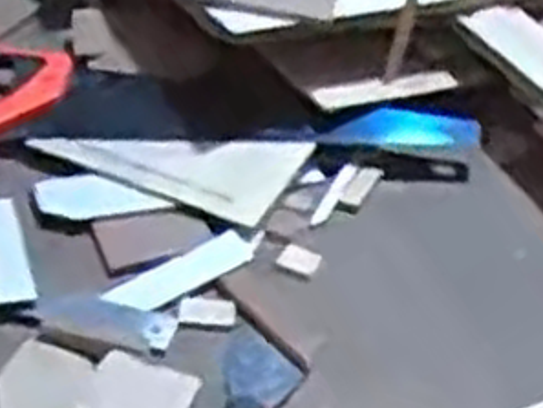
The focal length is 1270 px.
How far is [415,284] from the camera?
1.14m

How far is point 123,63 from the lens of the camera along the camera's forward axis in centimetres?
121.5

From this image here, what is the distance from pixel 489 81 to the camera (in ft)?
4.02

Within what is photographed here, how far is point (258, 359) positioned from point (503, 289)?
0.879 feet

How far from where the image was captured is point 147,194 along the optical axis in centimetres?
112.2

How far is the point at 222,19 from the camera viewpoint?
3.722 feet

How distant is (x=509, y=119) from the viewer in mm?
1214

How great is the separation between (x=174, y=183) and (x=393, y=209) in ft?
0.66

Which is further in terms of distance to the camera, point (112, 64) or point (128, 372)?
point (112, 64)

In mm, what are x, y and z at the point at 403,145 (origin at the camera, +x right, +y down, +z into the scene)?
(120, -53, 1191)

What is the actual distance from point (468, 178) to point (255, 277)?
249 mm

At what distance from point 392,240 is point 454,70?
18.2 centimetres

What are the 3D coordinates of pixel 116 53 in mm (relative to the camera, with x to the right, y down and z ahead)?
(-150, -144, 1229)

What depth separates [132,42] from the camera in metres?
1.24

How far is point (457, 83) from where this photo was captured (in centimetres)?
121.6

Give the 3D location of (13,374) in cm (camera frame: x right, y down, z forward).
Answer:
(-19.9, 13.1, 96.5)

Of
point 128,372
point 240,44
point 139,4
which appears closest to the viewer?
point 128,372

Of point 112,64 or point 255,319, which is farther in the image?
point 112,64

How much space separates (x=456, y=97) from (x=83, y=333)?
436 mm

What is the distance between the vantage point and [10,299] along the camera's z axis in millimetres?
1009

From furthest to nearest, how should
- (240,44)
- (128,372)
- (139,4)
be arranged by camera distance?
(139,4) > (240,44) > (128,372)

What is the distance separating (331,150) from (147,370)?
301 millimetres
